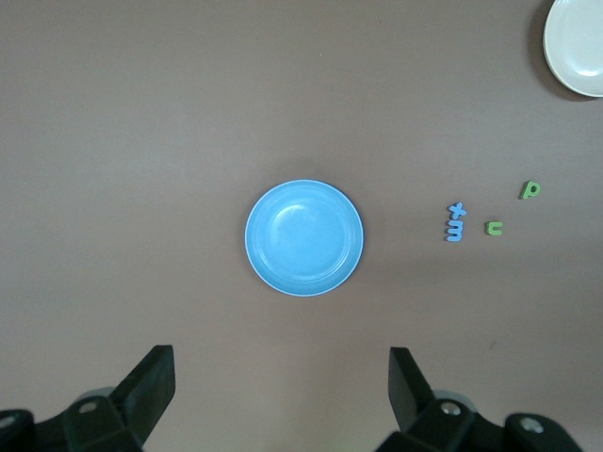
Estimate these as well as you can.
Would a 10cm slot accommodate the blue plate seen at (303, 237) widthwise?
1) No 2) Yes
1) No
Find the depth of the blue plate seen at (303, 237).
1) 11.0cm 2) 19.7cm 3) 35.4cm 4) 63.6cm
4) 63.6cm
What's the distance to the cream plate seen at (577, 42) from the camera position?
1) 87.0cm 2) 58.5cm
2) 58.5cm
